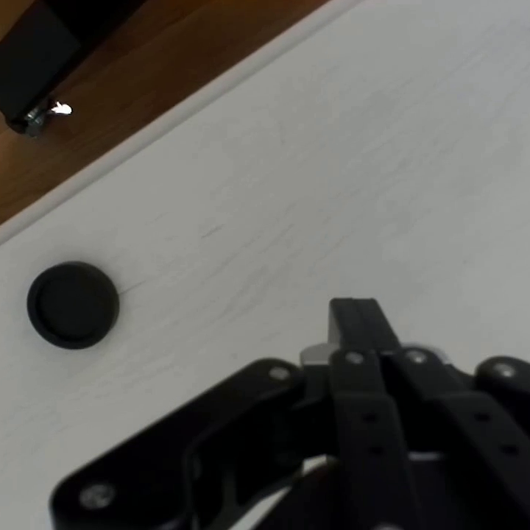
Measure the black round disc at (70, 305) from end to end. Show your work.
Real span: about 3.2 cm
Edge pixels: (27, 305), (118, 305)
Apparent span = 118 - 27 = 91 px
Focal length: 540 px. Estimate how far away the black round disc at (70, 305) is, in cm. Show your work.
Depth = focal length * real span / apparent span = 540 * 3.2 / 91 = 19.0 cm
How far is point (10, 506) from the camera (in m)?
0.214
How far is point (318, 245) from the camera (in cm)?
18.7
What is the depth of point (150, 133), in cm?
18.4
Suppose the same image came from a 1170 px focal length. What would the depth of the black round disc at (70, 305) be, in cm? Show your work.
Depth = focal length * real span / apparent span = 1170 * 3.2 / 91 = 41.1 cm
